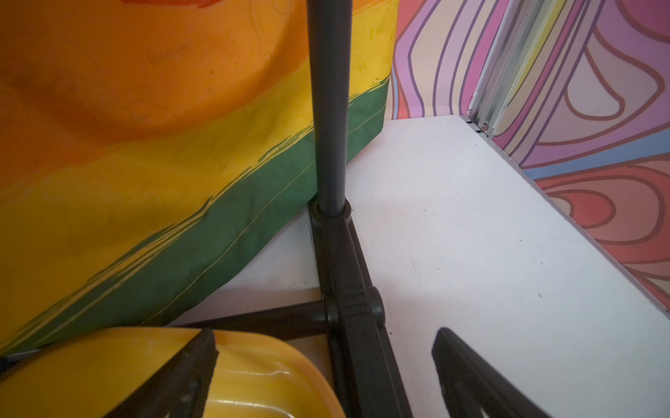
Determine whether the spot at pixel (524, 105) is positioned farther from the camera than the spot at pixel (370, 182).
yes
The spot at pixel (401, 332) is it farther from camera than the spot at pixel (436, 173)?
no
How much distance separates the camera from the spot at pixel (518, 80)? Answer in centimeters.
around 34.8 cm
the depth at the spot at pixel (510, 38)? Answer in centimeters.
around 33.3 cm
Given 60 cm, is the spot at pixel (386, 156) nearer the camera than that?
yes
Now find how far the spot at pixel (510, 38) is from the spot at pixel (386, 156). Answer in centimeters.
around 24.3 cm
